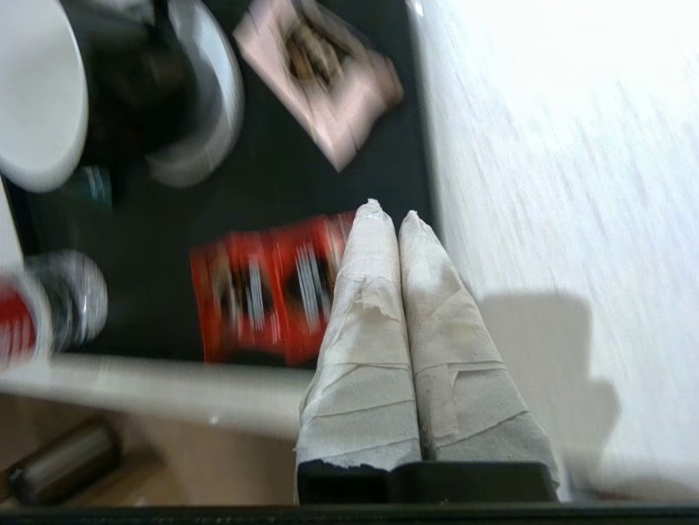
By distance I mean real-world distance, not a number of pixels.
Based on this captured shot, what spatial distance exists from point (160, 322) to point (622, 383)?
30.6 centimetres

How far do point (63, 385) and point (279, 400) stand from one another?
0.849 feet

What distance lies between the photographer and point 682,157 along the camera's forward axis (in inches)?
7.23

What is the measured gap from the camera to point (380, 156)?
245 mm

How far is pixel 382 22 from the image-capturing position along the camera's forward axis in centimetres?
22.9

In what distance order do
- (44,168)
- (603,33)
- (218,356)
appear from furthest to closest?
(218,356)
(44,168)
(603,33)

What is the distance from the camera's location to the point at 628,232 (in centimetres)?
19.8

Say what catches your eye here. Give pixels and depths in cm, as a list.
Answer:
- beige sachet (324, 94): 24.7 cm
- red sachets (259, 292): 29.3 cm

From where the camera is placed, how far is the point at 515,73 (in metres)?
0.207

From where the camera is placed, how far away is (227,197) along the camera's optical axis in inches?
11.83

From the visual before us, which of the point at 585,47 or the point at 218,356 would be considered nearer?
the point at 585,47

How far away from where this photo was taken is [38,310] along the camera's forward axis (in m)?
0.330

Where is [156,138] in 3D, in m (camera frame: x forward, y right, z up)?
(0.238, -0.098, 0.063)

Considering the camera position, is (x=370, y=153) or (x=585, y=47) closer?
(x=585, y=47)

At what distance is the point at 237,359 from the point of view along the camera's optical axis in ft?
1.054

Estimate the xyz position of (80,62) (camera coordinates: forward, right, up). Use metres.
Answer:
(0.196, -0.112, 0.083)

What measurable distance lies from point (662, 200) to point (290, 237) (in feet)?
0.618

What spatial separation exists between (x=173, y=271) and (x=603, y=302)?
0.274 meters
